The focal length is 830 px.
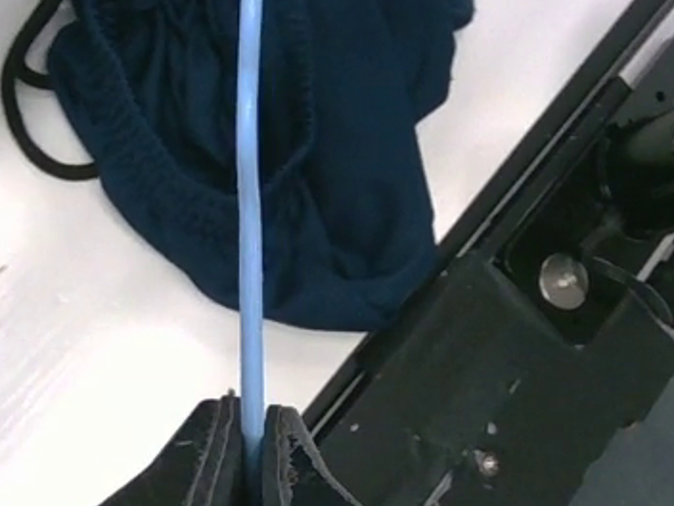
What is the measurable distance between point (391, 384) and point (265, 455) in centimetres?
30.4

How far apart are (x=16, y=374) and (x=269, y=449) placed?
0.867 ft

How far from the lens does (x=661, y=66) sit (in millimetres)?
502

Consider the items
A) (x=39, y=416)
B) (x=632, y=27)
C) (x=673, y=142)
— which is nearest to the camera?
(x=39, y=416)

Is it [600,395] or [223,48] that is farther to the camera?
[600,395]

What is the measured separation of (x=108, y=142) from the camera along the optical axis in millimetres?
358

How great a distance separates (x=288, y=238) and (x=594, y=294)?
0.185m

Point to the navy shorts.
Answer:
[226, 48]

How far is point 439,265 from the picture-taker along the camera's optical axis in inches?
17.01

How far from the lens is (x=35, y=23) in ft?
1.200

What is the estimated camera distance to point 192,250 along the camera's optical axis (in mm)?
368

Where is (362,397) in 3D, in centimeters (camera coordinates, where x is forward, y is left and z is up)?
(40.3, -1.2, -7.1)

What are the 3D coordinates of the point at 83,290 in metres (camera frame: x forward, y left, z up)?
(0.360, 0.112, -0.017)

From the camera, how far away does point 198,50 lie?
1.231 feet

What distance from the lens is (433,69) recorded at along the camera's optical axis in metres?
0.400

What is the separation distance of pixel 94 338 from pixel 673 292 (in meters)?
0.326

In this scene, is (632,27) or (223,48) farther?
(632,27)

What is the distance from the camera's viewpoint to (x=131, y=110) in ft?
1.171
